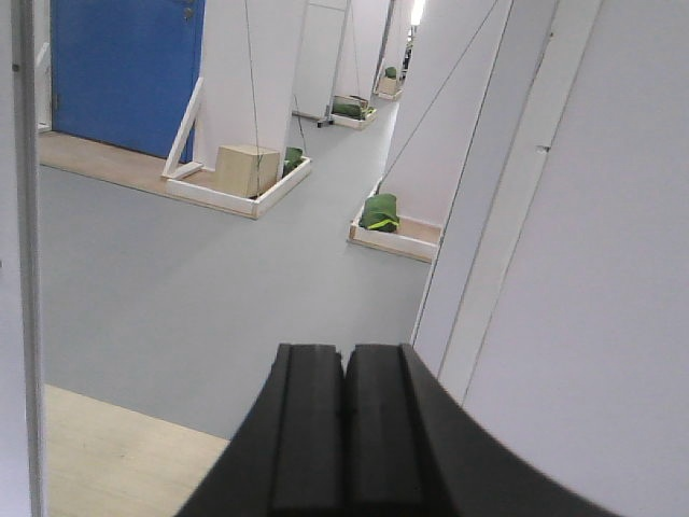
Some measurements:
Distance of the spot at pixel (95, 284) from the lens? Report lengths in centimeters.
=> 202.1cm.
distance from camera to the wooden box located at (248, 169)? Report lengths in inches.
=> 112.6in.
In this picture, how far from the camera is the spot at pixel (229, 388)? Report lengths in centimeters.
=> 162.2cm.
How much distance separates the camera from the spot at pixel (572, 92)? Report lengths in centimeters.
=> 42.6cm.
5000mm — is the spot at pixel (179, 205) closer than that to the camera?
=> Yes.
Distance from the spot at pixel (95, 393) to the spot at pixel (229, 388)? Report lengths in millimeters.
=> 371mm.
